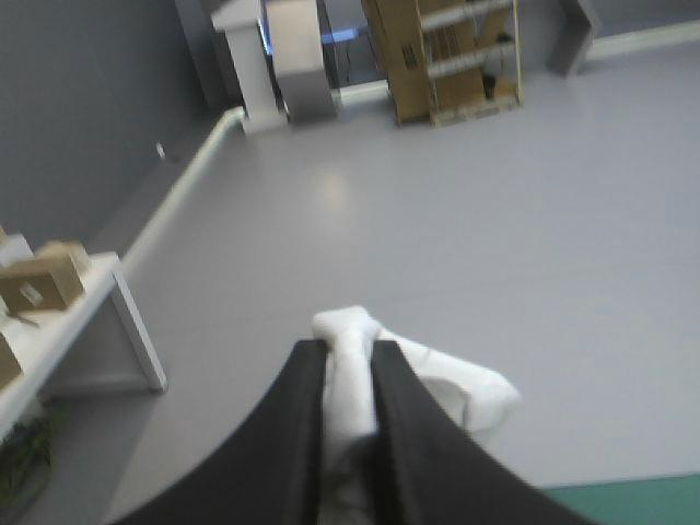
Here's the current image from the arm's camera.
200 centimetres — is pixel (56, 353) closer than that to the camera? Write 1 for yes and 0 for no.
1
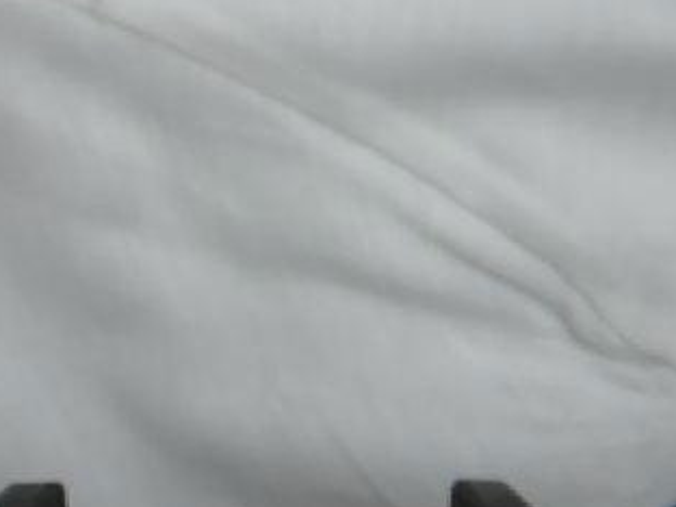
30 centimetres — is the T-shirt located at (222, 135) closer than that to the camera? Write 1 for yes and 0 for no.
1
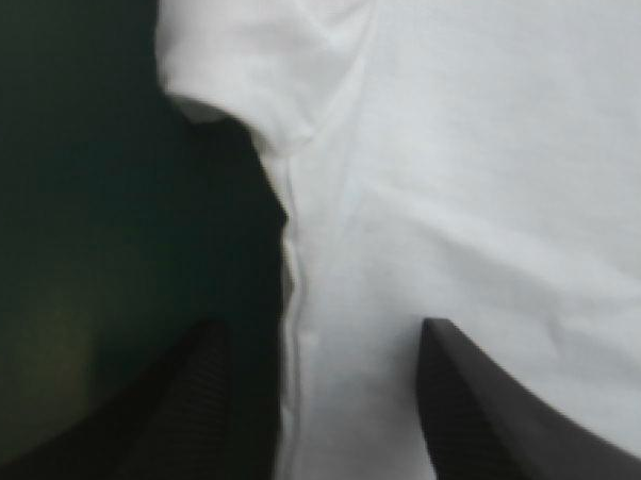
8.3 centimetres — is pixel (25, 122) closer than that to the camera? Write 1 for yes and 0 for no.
0
